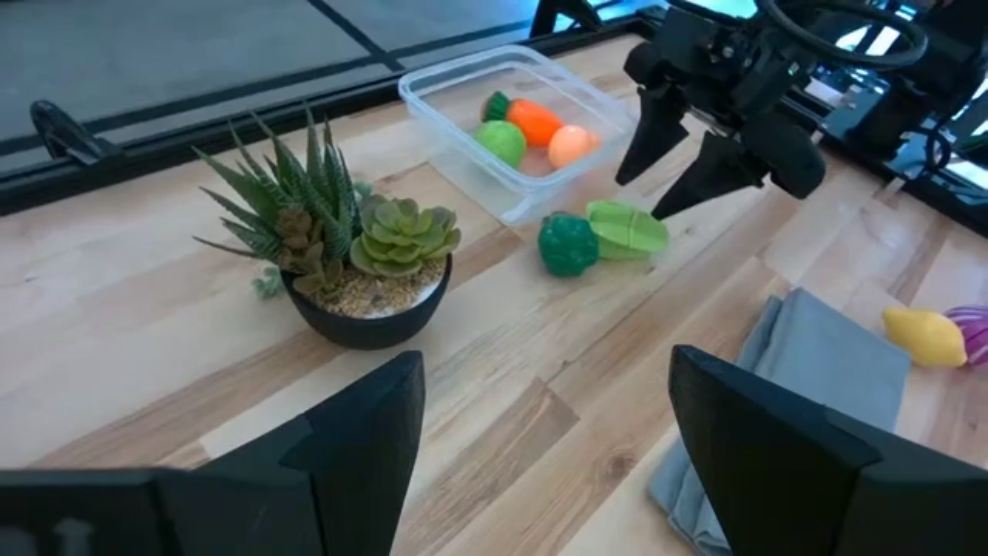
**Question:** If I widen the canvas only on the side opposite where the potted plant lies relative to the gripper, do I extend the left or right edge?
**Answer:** right

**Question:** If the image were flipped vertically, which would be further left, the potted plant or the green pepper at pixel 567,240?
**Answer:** the potted plant

